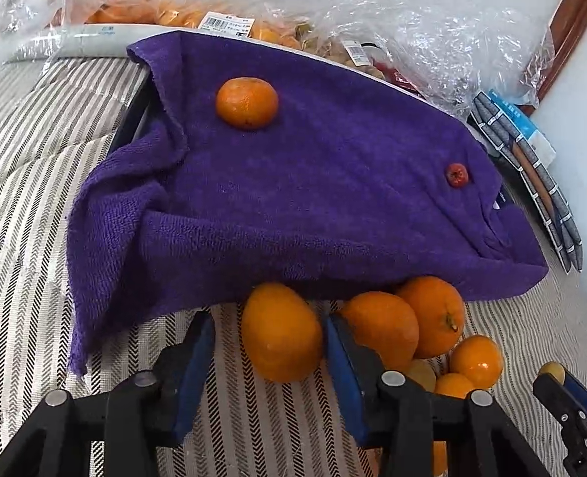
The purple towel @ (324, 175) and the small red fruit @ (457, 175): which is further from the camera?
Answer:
The small red fruit is the farther one.
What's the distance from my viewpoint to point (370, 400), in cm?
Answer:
Estimated at 7.2 centimetres.
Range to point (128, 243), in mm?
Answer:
92 millimetres.
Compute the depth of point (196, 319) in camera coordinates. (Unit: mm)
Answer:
The camera is 106 millimetres from point (196, 319).
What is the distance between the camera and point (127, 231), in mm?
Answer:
92 millimetres from the camera.
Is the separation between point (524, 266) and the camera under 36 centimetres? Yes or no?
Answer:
yes
